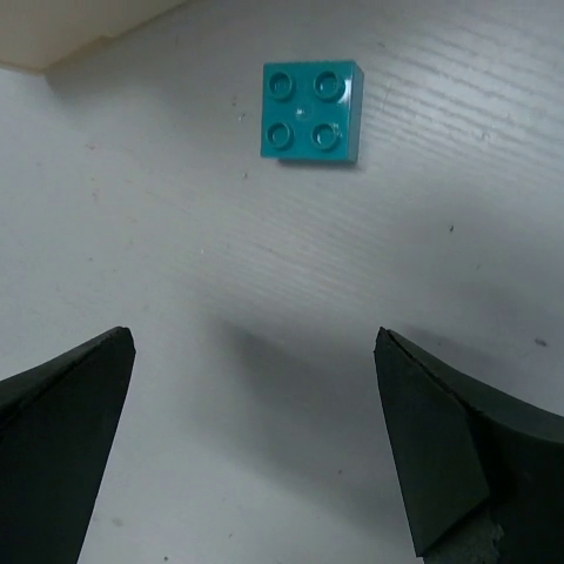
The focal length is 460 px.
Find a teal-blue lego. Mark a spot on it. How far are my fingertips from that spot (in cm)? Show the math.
Where the fingertips would meet: at (253, 340), depth ≈ 14.9 cm
Teal-blue lego: at (313, 99), depth ≈ 15.2 cm
Ahead = object depth − fingertip depth = 15.2 − 14.9 = 0.3 cm
Right of the fingertips ≈ 2.0 cm
Down from the fingertips ≈ -7.9 cm
Distance = √(ahead² + right² + down²) = √(0.3² + 2.0² + (-7.9)²) = 8.2 cm
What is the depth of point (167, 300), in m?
0.213
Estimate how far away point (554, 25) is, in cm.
14.1
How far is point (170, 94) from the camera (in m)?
0.189
